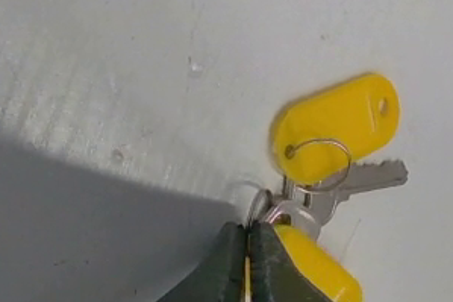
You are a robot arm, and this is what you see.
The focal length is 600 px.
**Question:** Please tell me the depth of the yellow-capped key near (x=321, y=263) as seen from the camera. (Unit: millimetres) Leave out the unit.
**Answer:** 165

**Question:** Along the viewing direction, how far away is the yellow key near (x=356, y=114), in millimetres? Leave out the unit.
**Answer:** 169

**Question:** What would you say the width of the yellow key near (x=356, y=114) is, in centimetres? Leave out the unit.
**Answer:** 2.1

